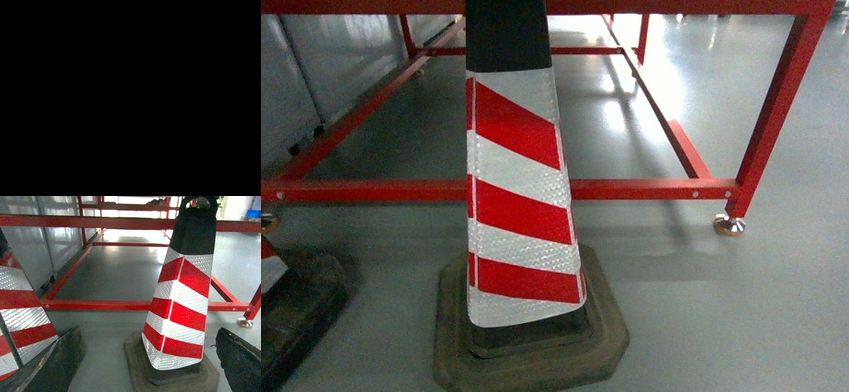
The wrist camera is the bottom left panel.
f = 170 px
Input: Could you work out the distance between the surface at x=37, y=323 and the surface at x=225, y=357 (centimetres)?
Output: 60.8 cm
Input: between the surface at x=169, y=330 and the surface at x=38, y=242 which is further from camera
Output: the surface at x=38, y=242
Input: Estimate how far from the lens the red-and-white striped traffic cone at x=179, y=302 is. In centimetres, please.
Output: 49.6 cm
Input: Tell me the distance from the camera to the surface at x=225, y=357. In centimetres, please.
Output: 9.0 cm
